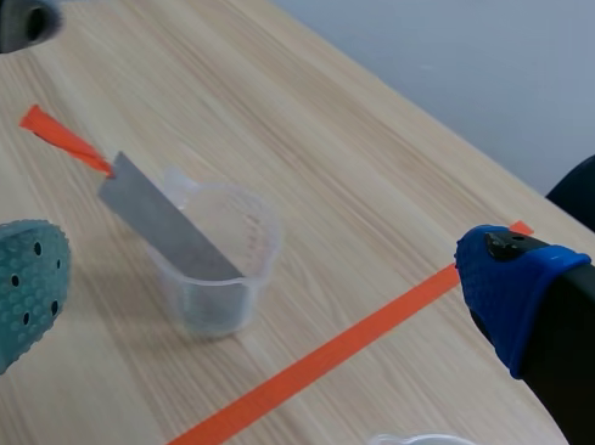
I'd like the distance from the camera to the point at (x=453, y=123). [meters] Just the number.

1.060

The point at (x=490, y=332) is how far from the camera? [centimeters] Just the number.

9.5

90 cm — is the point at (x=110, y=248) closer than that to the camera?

Yep.

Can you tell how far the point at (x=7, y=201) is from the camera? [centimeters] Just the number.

43.3

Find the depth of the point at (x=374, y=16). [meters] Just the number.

0.891

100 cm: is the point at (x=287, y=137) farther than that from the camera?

Nope.

